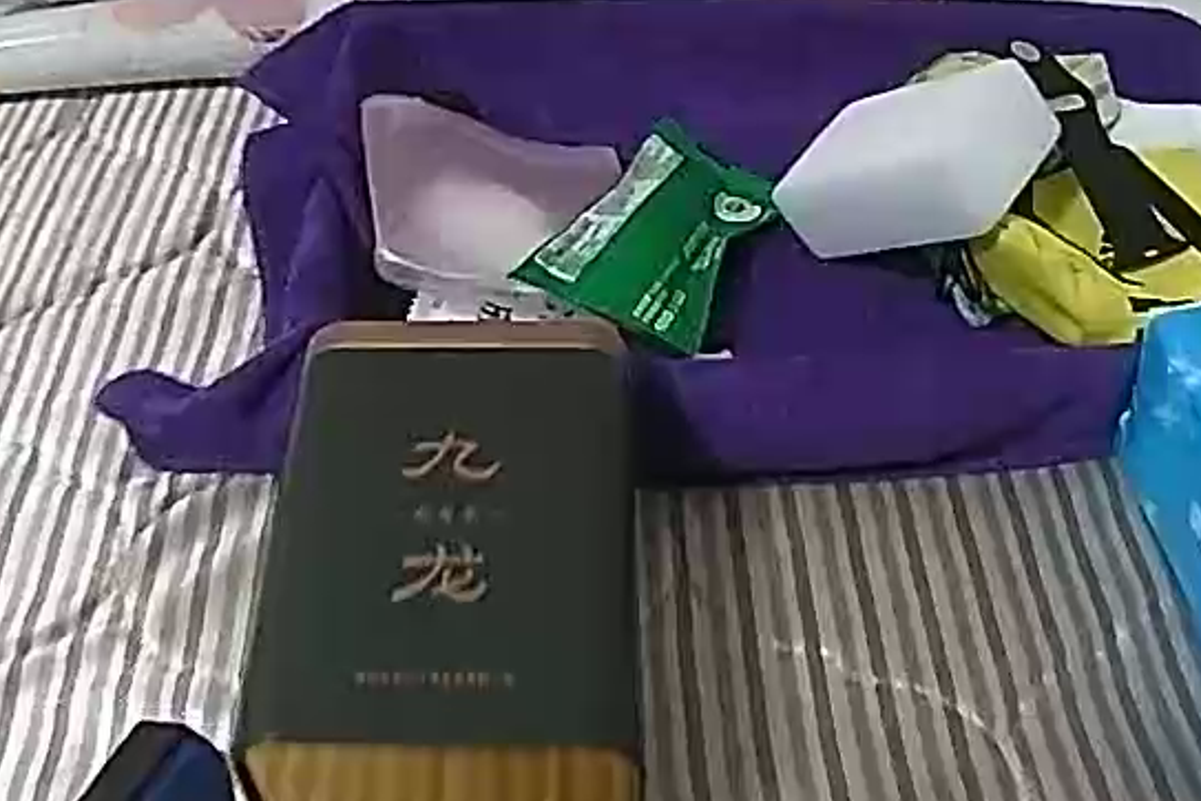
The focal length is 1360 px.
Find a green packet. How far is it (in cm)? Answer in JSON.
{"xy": [660, 240], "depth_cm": 40.8}
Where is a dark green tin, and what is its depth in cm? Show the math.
Location: (450, 605)
Edge pixels: (255, 605), (638, 605)
Span in the image = 638 - 255 = 383 px
Actual span ≈ 7.8 cm
Distance = focal length × actual span / span in the image = 1360 × 7.8 / 383 = 27.7 cm
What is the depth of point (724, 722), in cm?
32.0
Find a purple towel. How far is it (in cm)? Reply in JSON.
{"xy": [870, 383], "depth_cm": 35.9}
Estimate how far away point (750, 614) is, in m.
0.345
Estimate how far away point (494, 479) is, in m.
0.287
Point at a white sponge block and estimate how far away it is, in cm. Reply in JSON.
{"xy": [925, 162], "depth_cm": 38.1}
